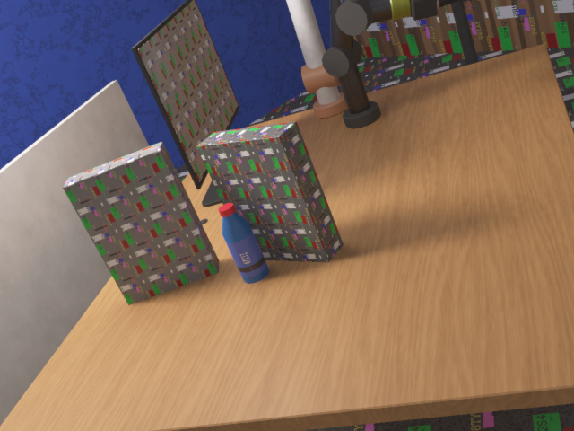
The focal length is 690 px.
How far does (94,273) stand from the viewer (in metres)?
1.963

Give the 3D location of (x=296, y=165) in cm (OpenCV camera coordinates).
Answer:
(1.7, -8.8, 123.0)

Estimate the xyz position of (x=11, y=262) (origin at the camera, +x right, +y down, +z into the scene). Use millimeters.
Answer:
(-669, 114, 1677)

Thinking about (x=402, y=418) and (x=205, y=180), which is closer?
(x=402, y=418)

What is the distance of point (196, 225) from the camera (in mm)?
1387

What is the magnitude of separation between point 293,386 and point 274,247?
38.8 cm

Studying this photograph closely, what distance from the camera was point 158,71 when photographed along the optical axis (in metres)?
1.503

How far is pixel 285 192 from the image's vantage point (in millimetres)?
1261

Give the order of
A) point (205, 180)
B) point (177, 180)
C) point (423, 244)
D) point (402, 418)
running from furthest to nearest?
point (205, 180) → point (177, 180) → point (423, 244) → point (402, 418)

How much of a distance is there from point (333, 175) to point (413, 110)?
1.112 feet

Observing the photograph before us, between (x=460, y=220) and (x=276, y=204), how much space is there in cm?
33.8

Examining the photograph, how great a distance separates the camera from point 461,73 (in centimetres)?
195.2

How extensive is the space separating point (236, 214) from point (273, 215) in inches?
2.75

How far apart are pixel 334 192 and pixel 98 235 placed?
20.70 inches

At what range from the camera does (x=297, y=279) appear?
1291 millimetres

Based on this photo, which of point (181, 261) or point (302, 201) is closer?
point (302, 201)

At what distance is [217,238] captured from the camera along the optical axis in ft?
5.180

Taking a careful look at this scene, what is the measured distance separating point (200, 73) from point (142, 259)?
0.587 meters

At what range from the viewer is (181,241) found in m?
1.394

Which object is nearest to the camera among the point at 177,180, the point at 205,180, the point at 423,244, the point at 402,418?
the point at 402,418

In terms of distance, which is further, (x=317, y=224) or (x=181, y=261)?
(x=181, y=261)

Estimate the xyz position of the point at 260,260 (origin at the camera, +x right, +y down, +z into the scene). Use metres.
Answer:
(-0.051, 0.087, 1.331)

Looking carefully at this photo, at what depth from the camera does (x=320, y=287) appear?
1.237 m
